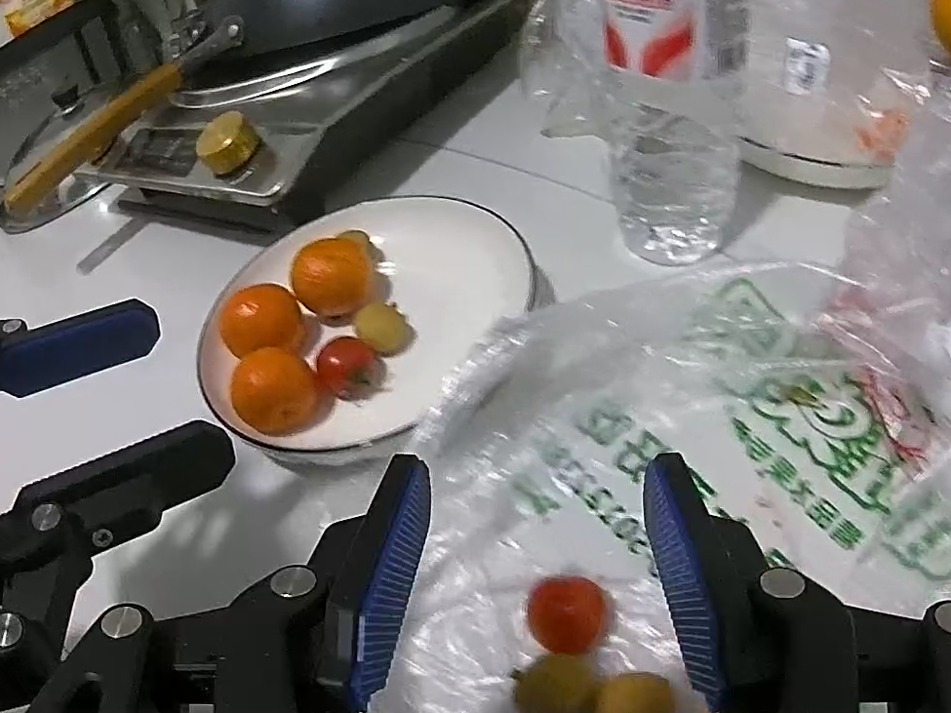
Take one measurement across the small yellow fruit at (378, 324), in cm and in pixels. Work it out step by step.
True size ≈ 2.8 cm
Opposite edges: (362, 308), (404, 350)
Size in pixels = √((404 - 362)² + (350 - 308)²) = 59 px
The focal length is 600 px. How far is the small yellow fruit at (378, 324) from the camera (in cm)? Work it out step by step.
Depth = focal length · true size / size in pixels = 600 · 2.8 / 59 = 28.5 cm
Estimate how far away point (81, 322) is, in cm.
13.8
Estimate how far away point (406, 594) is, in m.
0.092
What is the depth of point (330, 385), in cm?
26.2
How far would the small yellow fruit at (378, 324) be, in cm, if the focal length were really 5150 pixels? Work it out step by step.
Depth = focal length · true size / size in pixels = 5150 · 2.8 / 59 = 244.4 cm
